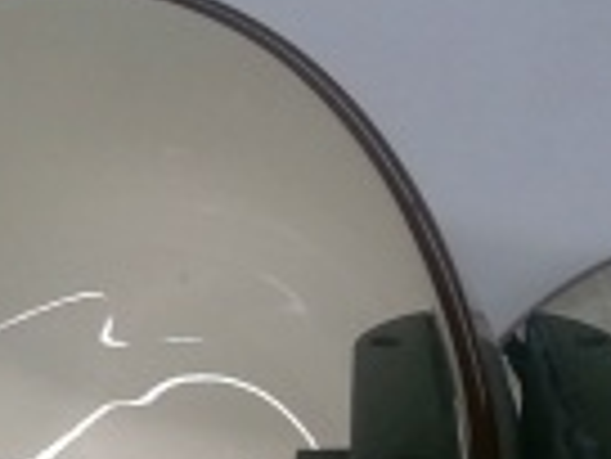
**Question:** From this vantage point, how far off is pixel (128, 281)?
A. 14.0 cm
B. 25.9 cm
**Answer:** A

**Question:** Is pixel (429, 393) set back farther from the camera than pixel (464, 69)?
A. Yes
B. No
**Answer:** B

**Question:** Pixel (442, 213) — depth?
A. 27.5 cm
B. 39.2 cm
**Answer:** A

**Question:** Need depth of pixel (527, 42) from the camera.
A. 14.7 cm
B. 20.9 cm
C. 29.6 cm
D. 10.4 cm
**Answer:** C

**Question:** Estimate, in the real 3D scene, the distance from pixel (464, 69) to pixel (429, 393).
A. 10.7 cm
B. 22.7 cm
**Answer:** B

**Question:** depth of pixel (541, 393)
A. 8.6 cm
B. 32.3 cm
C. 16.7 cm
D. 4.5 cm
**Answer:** A

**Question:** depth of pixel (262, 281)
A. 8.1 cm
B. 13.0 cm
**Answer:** B

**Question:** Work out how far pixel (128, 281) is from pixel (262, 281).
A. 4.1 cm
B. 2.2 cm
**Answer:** B

